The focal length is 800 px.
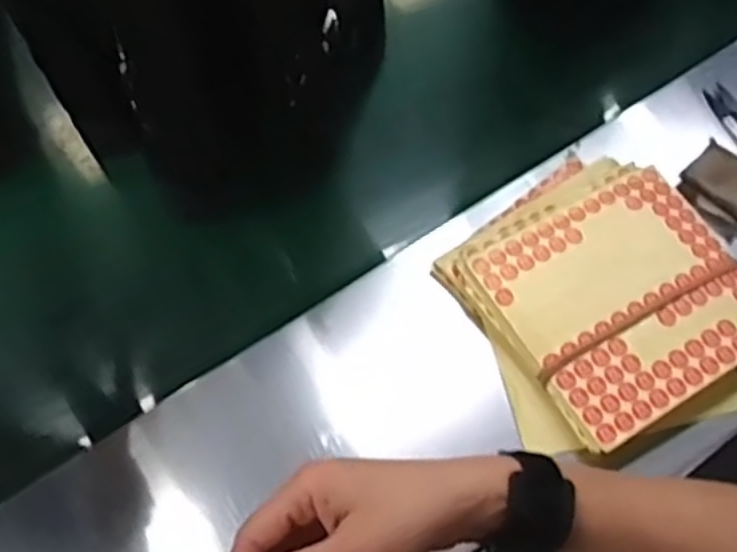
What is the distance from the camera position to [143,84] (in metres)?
0.556

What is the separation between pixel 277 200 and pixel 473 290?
0.185 m

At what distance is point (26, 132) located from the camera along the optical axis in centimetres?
71.5

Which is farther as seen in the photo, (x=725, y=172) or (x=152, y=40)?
(x=725, y=172)

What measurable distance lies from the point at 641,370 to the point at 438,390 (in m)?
0.436

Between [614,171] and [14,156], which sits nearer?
[614,171]

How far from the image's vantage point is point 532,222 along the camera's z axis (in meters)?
0.583

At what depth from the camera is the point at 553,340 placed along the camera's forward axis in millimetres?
537

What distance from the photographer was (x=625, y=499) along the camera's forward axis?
1.355ft

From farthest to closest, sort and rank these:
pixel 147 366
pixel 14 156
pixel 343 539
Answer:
pixel 147 366, pixel 14 156, pixel 343 539

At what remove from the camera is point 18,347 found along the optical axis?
78.0cm

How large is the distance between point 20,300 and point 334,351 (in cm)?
33.3

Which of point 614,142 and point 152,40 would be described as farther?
point 614,142

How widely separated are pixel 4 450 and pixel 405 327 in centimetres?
42.9

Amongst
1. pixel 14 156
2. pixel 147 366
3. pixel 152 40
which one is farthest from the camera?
pixel 147 366

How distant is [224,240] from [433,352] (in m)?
0.340

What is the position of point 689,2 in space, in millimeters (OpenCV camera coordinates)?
(321, -274, 787)

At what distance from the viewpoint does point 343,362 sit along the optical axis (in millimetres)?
929

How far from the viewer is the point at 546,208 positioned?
1.965 feet

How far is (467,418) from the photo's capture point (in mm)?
938

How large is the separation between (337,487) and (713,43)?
705mm

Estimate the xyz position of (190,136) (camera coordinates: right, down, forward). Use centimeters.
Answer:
(-12.8, -10.1, 58.9)

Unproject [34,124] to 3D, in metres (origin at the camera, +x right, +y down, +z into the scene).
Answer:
(-0.289, -0.131, 0.712)
